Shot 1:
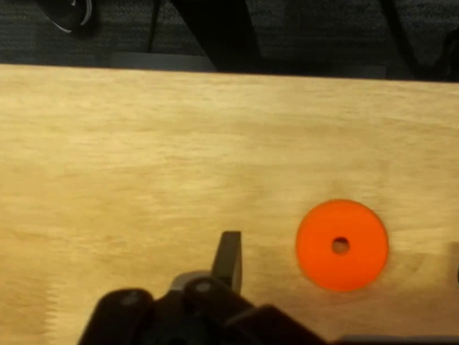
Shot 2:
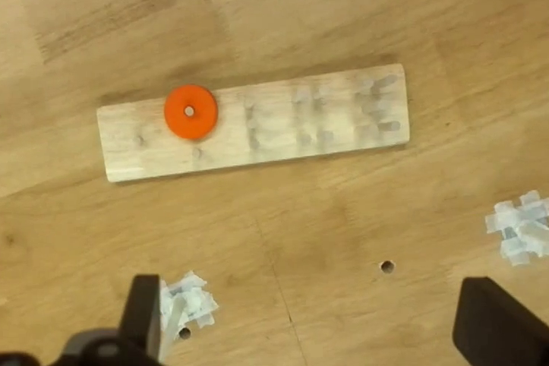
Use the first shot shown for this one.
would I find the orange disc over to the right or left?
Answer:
right
